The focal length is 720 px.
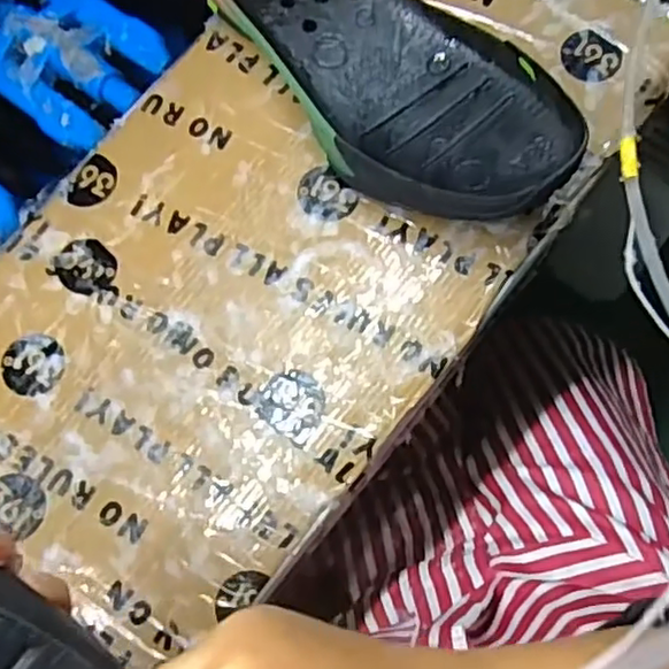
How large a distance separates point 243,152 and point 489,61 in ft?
0.469

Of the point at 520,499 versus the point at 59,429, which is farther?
the point at 520,499

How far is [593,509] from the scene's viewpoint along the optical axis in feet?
1.517

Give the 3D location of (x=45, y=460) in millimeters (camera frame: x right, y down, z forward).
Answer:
(-149, 67, 381)

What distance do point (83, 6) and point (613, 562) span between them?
1.648ft

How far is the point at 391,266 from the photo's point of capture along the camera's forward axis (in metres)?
0.389

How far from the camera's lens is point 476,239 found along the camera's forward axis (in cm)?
38.9

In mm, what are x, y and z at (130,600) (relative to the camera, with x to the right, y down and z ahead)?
(-100, 133, 354)

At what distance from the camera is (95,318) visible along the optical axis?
0.402 metres

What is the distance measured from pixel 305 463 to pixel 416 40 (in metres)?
0.236

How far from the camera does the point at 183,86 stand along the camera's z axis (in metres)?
0.436

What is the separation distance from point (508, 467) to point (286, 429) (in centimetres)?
22.0

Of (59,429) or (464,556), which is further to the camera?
(464,556)

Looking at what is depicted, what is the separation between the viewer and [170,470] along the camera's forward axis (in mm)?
372

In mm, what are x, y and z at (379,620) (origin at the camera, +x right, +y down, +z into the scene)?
(31, 195, 473)

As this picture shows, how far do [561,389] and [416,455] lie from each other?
0.129 metres

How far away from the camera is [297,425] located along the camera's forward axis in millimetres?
372

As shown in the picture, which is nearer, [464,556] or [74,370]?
[74,370]

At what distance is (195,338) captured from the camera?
390 mm

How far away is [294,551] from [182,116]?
25.2 centimetres

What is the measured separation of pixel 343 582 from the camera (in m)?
0.524
